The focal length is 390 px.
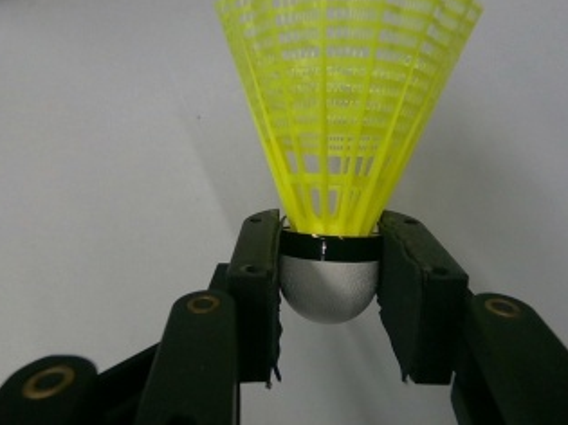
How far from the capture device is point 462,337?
6.9 cm

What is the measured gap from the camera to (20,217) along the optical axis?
0.173 m

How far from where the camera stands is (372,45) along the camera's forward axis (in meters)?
0.065

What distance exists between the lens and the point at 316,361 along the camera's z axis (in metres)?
0.140

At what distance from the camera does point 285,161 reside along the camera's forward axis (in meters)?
0.075

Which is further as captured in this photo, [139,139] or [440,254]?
[139,139]

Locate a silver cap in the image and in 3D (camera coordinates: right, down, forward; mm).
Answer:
[327, 287], at (9, 15, 79)

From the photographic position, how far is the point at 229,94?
0.179m

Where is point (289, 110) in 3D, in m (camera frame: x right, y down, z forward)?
(0.001, -0.018, 0.071)

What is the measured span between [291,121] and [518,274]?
0.116m

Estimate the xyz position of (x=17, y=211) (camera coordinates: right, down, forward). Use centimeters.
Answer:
(-11.8, 0.0, 17.4)

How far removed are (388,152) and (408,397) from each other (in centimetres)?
9.8

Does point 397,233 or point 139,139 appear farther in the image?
point 139,139

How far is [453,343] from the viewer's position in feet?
0.231

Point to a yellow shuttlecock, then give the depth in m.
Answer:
(345, 112), 0.069 m

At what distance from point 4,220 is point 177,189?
0.259ft

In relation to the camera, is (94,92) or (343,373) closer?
(343,373)

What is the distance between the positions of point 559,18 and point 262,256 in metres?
0.186

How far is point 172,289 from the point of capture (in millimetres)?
155
